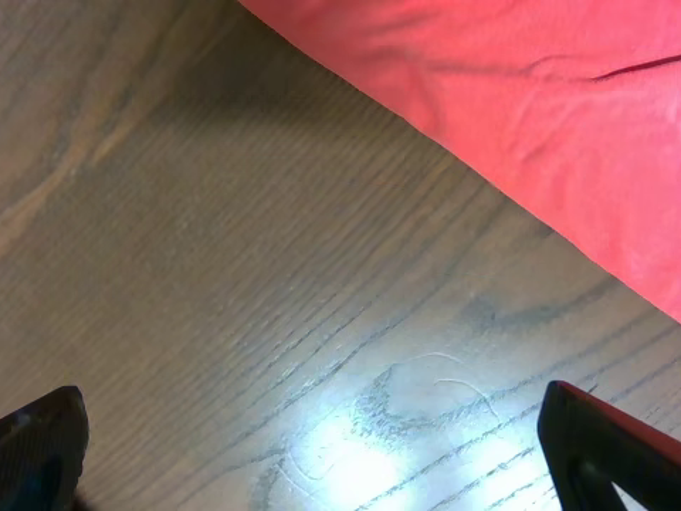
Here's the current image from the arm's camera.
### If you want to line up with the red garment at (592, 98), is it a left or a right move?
right

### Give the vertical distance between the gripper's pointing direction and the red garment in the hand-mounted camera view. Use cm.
4.9 centimetres up

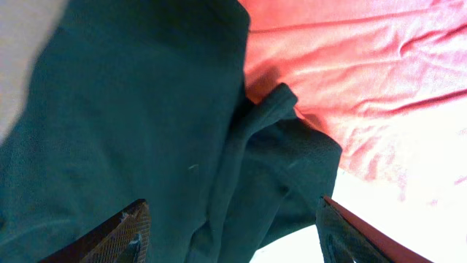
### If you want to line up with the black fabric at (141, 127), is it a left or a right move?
left

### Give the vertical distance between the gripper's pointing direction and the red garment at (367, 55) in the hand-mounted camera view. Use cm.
4.7 centimetres up

